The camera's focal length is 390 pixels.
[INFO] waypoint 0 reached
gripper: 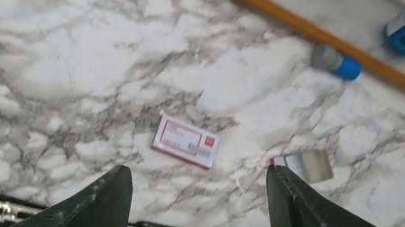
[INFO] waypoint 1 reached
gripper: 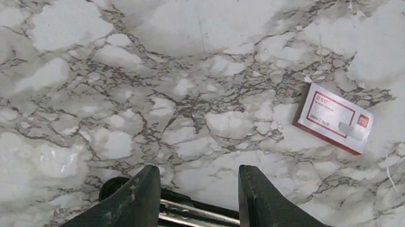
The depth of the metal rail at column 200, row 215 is 28 cm.
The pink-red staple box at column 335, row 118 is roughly 4 cm across.
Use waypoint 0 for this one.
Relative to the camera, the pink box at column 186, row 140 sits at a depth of 43 cm.
